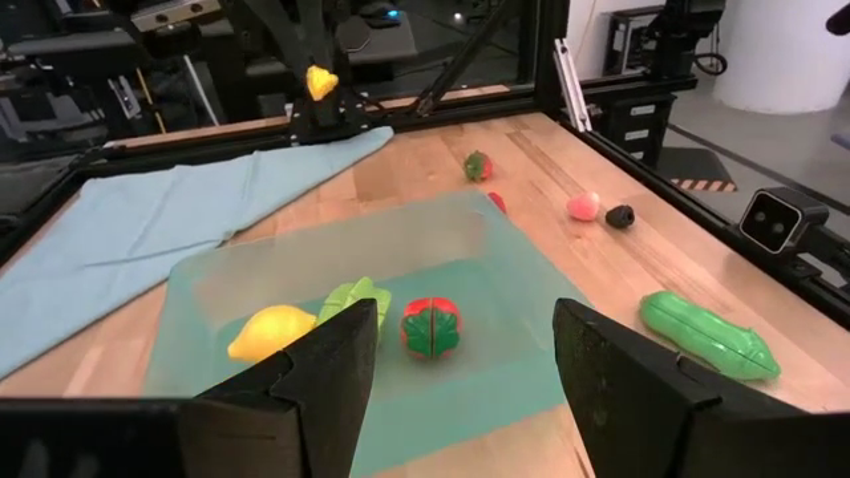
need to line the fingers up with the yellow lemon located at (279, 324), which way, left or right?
Left
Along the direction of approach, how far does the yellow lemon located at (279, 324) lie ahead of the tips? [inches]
6.5 in
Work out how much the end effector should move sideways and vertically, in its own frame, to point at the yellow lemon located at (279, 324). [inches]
Left by 4.5 in; down by 3.9 in
